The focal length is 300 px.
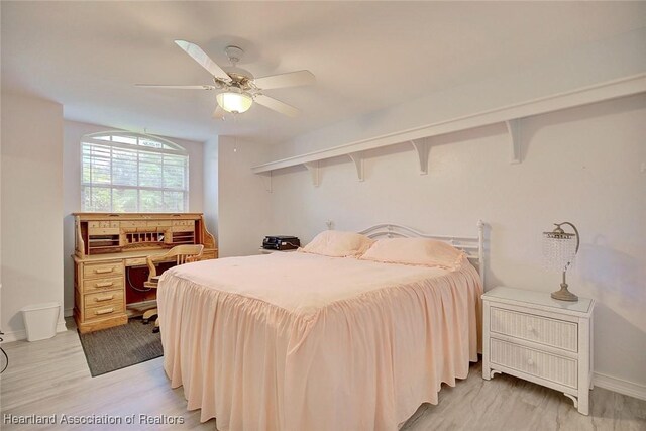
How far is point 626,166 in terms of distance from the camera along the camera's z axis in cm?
203

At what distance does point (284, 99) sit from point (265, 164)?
167 cm

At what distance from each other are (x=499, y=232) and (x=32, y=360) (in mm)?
4178

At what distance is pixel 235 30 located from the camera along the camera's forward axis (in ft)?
6.23

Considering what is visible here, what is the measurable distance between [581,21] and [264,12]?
1953 mm

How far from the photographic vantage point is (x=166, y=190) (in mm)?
4523

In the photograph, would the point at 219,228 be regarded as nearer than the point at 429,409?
No

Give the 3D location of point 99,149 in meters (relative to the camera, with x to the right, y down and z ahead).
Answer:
(-2.98, -0.87, 3.98)

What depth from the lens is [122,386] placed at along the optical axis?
2205 millimetres

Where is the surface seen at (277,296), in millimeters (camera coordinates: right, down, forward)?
(-239, 419, 1554)

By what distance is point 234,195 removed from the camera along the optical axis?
462 cm

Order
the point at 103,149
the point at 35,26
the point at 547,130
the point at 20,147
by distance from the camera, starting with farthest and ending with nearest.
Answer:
the point at 103,149
the point at 20,147
the point at 547,130
the point at 35,26

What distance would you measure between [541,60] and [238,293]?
2762 mm

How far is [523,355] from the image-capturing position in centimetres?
209

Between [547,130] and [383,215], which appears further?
[383,215]

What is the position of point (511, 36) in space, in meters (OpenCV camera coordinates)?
(1.25, -1.19, 1.99)

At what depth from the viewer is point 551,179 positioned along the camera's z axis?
2.32 metres

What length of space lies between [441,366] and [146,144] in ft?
15.1

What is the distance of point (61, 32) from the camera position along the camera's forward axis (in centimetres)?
191

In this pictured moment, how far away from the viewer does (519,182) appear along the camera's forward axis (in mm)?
2477

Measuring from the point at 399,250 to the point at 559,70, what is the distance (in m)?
1.84

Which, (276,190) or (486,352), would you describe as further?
(276,190)

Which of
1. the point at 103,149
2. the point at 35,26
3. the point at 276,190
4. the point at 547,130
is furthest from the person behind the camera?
the point at 276,190
